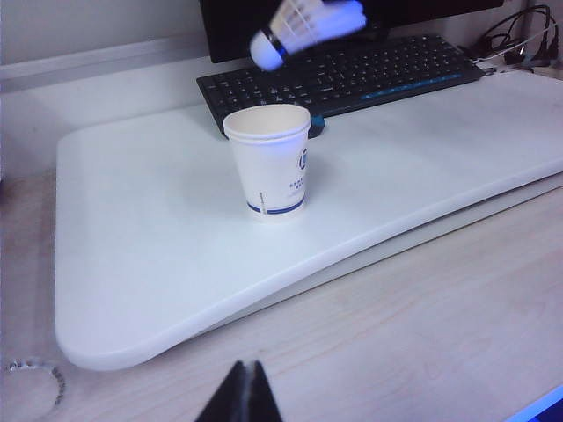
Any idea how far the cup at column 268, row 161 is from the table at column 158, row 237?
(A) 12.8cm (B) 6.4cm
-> (A)
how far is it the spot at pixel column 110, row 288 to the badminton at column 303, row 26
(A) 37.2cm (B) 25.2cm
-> (B)
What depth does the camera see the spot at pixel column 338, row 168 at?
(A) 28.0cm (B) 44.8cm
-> (B)
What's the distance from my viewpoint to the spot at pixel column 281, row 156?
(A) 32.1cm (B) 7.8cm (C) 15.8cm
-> (A)
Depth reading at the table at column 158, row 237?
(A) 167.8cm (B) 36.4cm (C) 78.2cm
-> (B)
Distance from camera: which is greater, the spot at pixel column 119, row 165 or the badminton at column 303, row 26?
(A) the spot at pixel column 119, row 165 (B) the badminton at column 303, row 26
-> (A)
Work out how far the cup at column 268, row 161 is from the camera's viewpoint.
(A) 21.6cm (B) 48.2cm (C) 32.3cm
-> (C)
